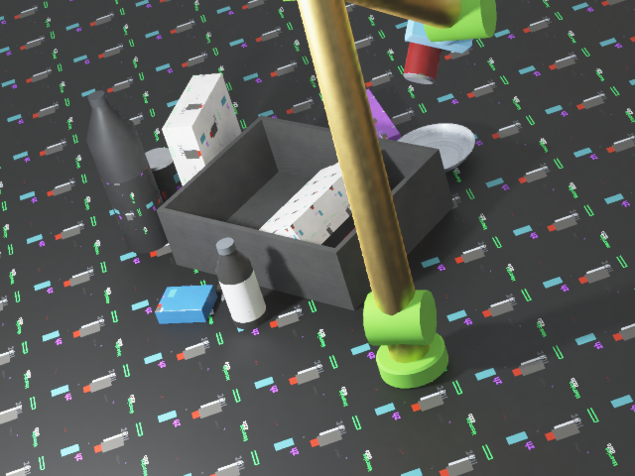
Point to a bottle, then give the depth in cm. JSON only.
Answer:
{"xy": [125, 176], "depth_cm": 336.0}

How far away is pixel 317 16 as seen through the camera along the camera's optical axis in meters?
2.661

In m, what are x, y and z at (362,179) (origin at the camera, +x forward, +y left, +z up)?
(2.788, -0.065, 0.084)

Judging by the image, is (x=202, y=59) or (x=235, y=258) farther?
(x=202, y=59)

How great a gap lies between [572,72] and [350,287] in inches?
28.35

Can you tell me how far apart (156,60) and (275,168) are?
1.993 ft

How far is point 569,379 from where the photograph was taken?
9.442 ft

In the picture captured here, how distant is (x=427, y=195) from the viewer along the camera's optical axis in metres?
3.255

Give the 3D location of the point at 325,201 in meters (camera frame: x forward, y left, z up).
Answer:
(3.230, -0.014, 0.061)

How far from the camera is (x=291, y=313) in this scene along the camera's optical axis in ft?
10.473

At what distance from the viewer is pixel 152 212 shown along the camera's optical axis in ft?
11.207

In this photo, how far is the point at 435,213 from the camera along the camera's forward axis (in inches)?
129.26

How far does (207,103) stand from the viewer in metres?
3.439

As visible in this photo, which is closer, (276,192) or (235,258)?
(235,258)

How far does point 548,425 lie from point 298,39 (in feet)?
4.552

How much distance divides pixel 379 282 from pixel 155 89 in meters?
1.200

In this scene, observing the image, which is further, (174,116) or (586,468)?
(174,116)

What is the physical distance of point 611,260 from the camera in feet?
10.123
